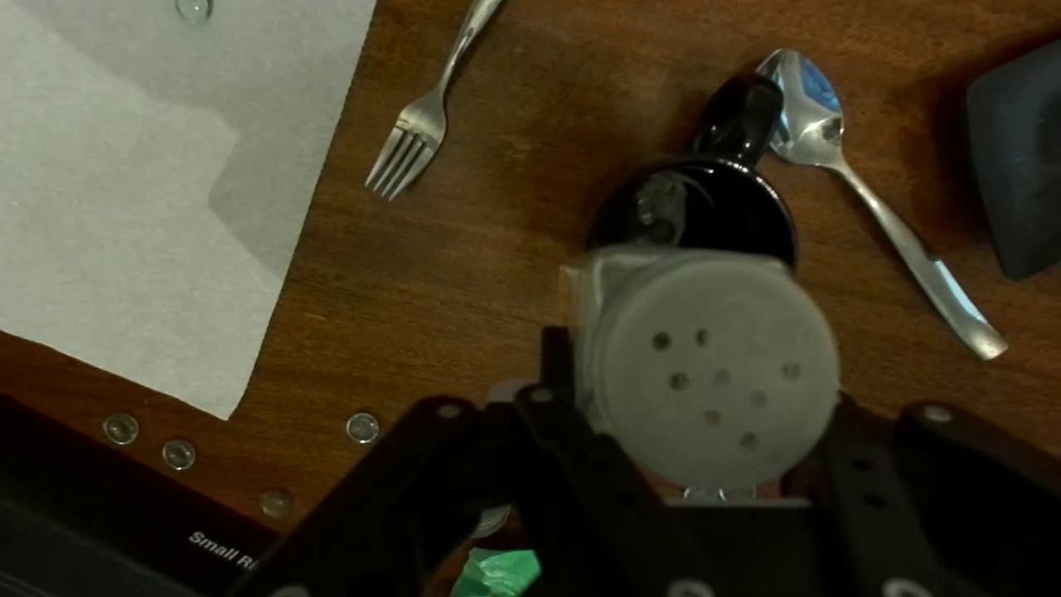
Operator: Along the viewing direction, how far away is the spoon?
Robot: Approximately 29.8 cm.
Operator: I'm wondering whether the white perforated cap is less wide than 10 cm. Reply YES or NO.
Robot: YES.
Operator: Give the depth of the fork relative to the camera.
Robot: Approximately 31.2 cm.
